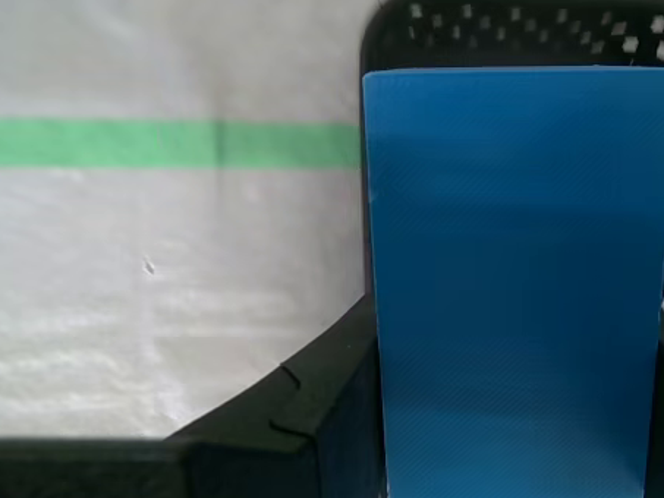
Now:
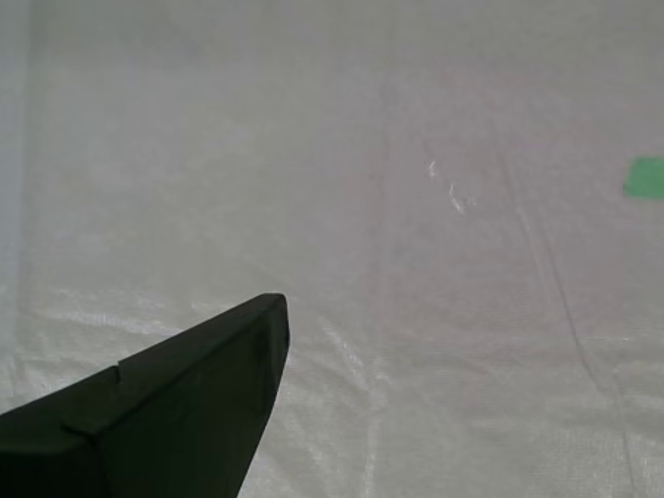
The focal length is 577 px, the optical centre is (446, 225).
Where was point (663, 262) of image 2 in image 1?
[18, 241]
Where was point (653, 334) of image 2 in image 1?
[14, 327]
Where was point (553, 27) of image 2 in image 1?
out of view
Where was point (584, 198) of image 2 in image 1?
out of view
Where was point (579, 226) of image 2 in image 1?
out of view
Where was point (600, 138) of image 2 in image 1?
out of view
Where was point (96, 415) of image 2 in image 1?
on the gripper
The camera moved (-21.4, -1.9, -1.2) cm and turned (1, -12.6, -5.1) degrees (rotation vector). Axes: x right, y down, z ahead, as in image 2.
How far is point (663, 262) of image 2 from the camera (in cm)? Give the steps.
In image 1: (18, 241)
Lens distortion: small
Corrected for the turn = (18, 241) rotated by (-1, 12.6, 5.1) degrees = (189, 220)
Shift in x = 189 - 663 = -474 px
Pixels from centre = 189 - 446 = -257 px
Depth = (focal length * move right - pixels from centre * move ahead) / shift = (577 * (-21.4) - (-257) * (-1.2)) / (-474) = (-12347.8 - 308.4) / (-474) = -12656.2 / (-474) = 26.7 cm
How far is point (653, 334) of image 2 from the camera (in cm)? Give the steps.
In image 1: (14, 327)
Lens distortion: small
Corrected for the turn = (14, 327) rotated by (-1, 12.6, 5.1) degrees = (179, 295)
Shift in x = 179 - 653 = -474 px
Pixels from centre = 179 - 446 = -267 px
Depth = (focal length * move right - pixels from centre * move ahead) / shift = (577 * (-21.4) - (-267) * (-1.2)) / (-474) = (-12347.8 - 320.4) / (-474) = -12668.2 / (-474) = 26.7 cm
